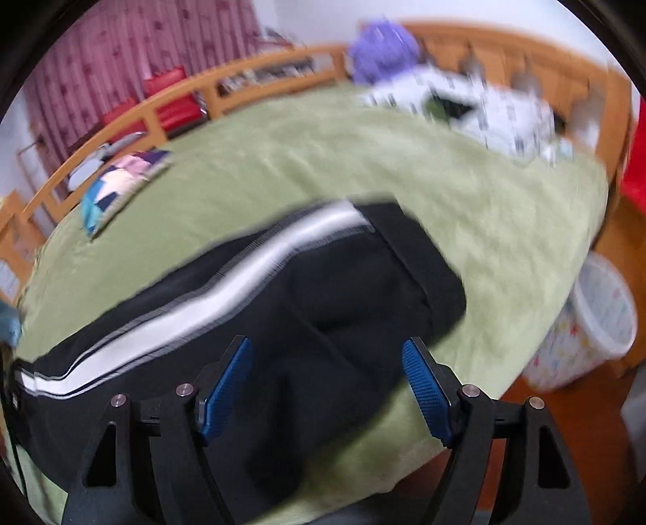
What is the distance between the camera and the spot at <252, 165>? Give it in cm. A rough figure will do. Looks like 49 cm.
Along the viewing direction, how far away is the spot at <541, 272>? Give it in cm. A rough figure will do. The spot at <541, 272> sits about 23 cm away.
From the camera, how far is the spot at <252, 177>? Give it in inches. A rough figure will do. It's roughly 18 in from the lens.
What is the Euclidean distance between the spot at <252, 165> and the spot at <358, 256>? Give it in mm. I'd say 415 mm.
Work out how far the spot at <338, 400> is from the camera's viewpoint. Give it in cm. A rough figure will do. That's 15 cm.
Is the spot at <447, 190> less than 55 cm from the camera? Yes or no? yes
